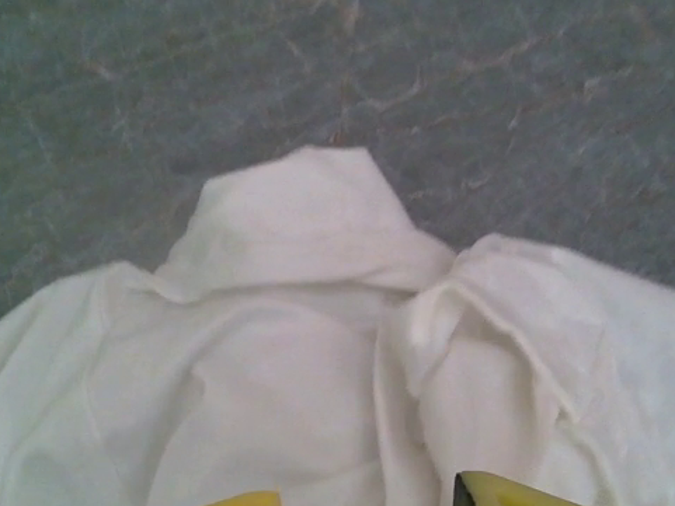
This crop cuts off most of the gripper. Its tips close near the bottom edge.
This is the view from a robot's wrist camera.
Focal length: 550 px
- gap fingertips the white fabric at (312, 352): 11 cm
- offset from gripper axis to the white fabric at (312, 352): left by 2 cm, down by 3 cm
